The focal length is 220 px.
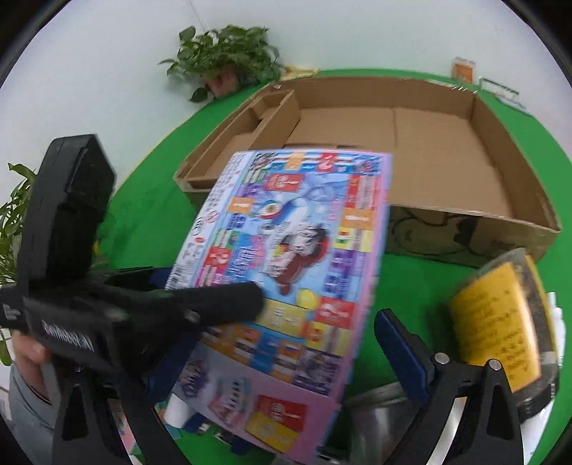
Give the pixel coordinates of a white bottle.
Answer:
(558, 315)

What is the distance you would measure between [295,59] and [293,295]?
1.01 metres

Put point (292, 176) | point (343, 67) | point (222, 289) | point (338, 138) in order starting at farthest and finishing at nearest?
1. point (343, 67)
2. point (338, 138)
3. point (292, 176)
4. point (222, 289)

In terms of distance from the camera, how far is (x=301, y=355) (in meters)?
0.10

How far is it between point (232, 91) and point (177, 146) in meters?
0.42

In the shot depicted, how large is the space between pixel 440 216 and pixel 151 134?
90.6cm

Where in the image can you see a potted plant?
[229, 57]

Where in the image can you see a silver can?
[379, 411]

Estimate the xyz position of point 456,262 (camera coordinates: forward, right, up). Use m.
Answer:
(0.172, 0.170, -0.014)

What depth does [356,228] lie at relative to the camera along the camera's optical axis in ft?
0.38

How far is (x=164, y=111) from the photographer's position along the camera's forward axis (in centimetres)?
65.5

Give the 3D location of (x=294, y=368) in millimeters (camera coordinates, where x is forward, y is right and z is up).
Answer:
(96, 4, -59)

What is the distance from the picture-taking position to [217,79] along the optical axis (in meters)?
0.68

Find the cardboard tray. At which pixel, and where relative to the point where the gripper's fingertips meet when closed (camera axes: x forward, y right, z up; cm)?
[465,229], offset (0.7, 14.5, 5.2)

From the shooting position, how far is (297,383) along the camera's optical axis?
93mm

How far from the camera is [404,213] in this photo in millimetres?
153

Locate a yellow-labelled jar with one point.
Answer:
[501, 322]

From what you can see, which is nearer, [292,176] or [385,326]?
[385,326]

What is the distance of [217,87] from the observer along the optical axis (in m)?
0.72

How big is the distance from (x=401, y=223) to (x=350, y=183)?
68 mm

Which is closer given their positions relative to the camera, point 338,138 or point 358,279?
point 358,279

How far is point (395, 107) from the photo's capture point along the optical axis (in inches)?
13.51
